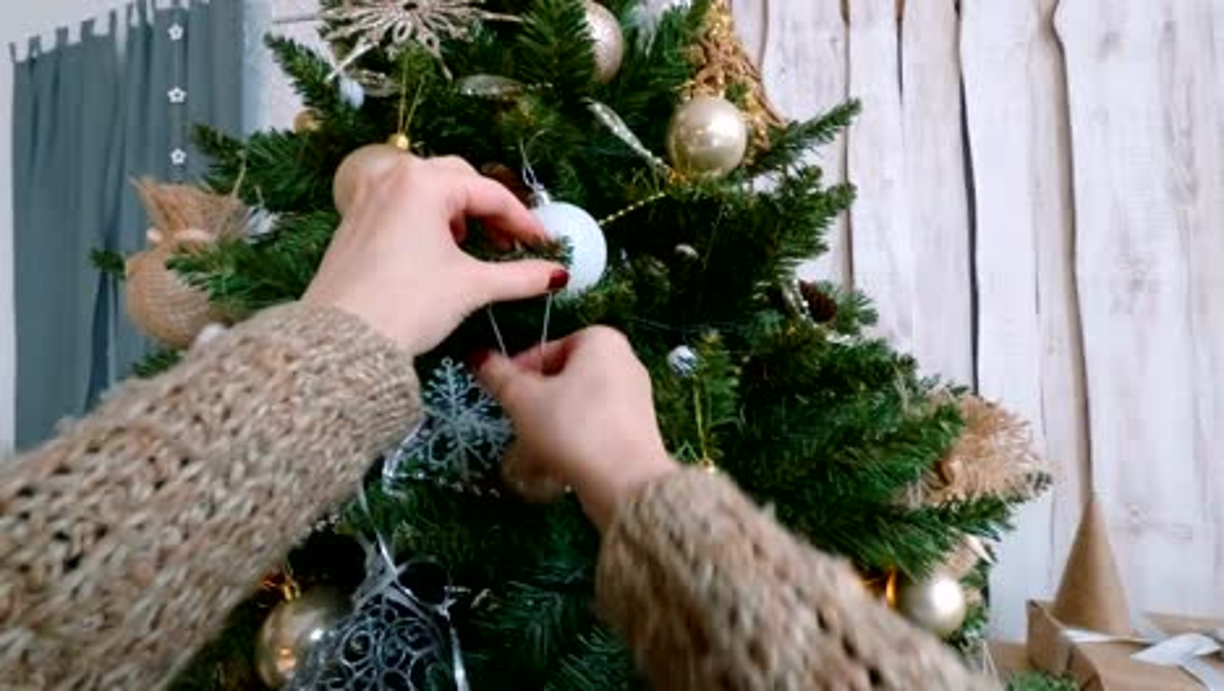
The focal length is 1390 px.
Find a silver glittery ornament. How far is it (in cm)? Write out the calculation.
Position in the image: (707, 137)
Endpoints: (670, 155), (741, 116)
Span in the image = √((741 - 670)² + (155 - 116)²) = 81 px
Physical span ≈ 5.7 cm
Distance from the camera = focal length × physical span / span in the image = 1390 × 5.7 / 81 = 97.8 cm
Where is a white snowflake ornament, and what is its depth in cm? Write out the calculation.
Position in the image: (451, 433)
Endpoints: (393, 488), (485, 391)
Span in the image = √((485 - 393)² + (488 - 391)²) = 134 px
Physical span ≈ 8.9 cm
Distance from the camera = focal length × physical span / span in the image = 1390 × 8.9 / 134 = 92.3 cm
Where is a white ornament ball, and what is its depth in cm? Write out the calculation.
Position in the image: (576, 242)
Endpoints: (555, 202), (595, 283)
Span in the image = √((595 - 555)² + (283 - 202)²) = 90 px
Physical span ≈ 5.8 cm
Distance from the camera = focal length × physical span / span in the image = 1390 × 5.8 / 90 = 89.6 cm
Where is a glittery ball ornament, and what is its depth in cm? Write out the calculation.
Position in the image: (168, 291)
Endpoints: (158, 231), (173, 346)
Span in the image = √((173 - 158)² + (346 - 231)²) = 116 px
Physical span ≈ 9.0 cm
Distance from the camera = focal length × physical span / span in the image = 1390 × 9.0 / 116 = 107.8 cm
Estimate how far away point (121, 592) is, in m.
0.651
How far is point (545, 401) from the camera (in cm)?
81.6
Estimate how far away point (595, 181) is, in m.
1.030
